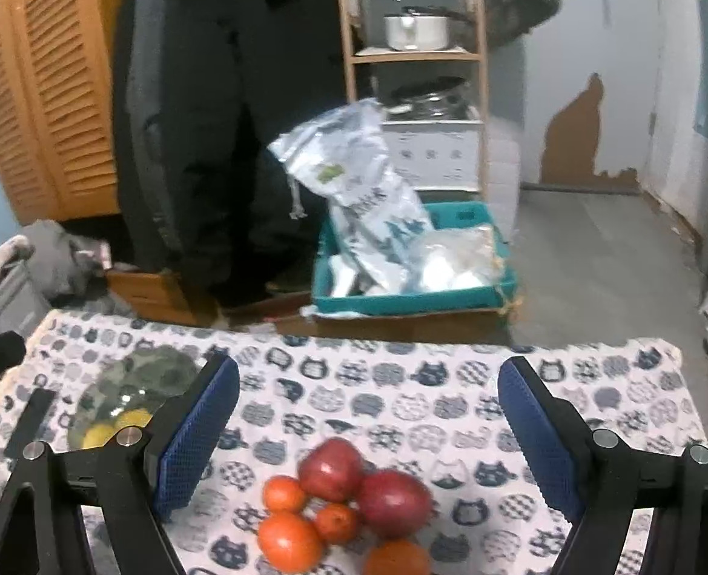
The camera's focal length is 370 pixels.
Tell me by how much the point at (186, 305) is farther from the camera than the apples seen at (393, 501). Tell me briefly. Something like 28.4 in.
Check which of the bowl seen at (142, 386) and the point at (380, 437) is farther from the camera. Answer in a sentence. The bowl seen at (142, 386) is farther.
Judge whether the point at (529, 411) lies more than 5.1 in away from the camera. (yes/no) no
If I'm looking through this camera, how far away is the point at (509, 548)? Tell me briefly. Around 11.2 in.
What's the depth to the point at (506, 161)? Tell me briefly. 41.8 in, roughly.
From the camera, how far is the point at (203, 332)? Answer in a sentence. I'd estimate 21.8 in.
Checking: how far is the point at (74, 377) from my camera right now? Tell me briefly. 20.5 in.
